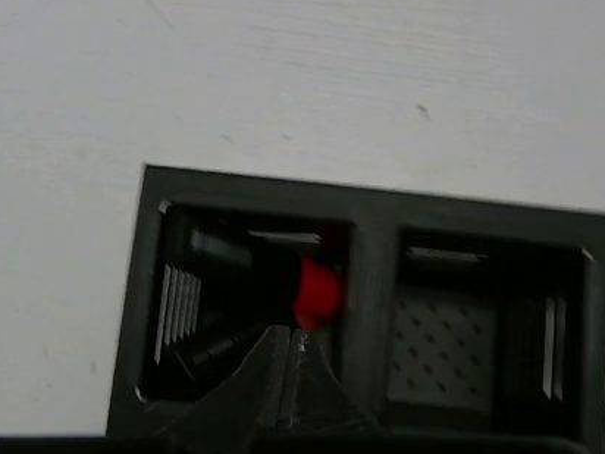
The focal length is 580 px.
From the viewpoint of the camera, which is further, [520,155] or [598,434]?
[520,155]

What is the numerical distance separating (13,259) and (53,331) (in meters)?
0.05

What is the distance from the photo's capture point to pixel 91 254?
0.36 metres

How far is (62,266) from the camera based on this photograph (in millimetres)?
356

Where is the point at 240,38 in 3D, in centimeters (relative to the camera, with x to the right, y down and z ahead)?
(-4.0, -12.1, 38.7)

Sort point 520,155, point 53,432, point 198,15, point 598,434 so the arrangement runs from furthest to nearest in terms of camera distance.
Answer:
point 198,15, point 520,155, point 53,432, point 598,434

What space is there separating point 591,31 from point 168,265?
0.32m

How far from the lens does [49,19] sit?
39.2 cm

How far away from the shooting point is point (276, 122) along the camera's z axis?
374 millimetres

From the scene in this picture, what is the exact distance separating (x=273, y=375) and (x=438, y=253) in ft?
0.57

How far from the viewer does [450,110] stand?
0.37 meters

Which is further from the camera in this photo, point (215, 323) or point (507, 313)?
point (507, 313)

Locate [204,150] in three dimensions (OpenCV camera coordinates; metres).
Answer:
(-0.061, -0.048, 0.371)

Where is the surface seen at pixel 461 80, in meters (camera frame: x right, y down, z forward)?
(0.103, -0.094, 0.378)

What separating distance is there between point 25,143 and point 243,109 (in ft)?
0.46

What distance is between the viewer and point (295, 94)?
37.8 centimetres

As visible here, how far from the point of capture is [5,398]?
1.111 ft

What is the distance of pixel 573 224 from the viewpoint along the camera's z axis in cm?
22.3

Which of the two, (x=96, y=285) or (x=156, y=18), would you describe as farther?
(x=156, y=18)

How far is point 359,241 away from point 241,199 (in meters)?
0.05

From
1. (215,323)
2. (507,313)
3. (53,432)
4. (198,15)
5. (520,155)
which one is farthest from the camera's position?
(198,15)

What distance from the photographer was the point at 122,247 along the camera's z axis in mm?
358

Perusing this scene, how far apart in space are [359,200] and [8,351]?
24.8 centimetres
